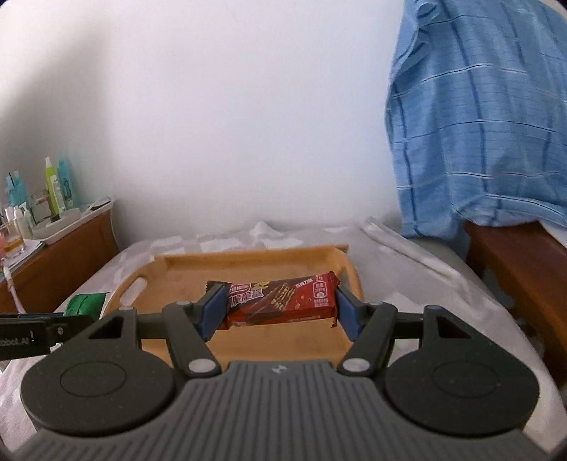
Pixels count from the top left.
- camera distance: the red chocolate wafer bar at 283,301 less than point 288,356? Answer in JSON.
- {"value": true}
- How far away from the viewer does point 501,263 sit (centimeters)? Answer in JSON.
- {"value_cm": 34.9}
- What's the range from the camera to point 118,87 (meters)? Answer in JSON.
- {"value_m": 0.592}
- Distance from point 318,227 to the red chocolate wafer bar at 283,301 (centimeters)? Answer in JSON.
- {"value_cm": 56.4}
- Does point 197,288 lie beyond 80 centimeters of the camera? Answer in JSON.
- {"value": false}
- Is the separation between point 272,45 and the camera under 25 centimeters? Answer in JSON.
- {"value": false}
